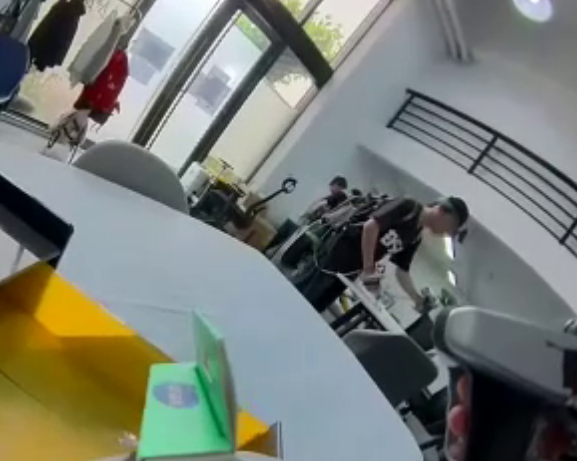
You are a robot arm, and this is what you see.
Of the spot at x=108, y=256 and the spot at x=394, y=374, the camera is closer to the spot at x=108, y=256.
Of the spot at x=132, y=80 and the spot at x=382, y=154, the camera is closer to the spot at x=132, y=80.
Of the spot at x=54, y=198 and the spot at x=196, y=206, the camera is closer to the spot at x=54, y=198.
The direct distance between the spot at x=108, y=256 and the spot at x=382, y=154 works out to 5.15 metres.
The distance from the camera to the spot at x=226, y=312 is 0.40 metres.
